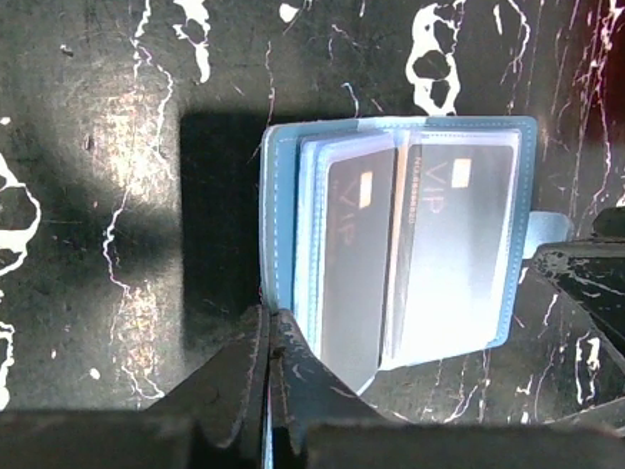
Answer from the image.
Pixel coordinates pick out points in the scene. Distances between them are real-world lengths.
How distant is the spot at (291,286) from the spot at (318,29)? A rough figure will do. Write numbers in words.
Nine centimetres
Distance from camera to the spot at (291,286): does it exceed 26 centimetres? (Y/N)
N
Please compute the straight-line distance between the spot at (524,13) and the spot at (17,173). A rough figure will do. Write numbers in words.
Twenty centimetres
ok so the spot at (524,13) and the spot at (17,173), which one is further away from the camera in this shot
The spot at (524,13)
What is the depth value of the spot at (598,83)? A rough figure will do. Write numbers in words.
Twenty-six centimetres
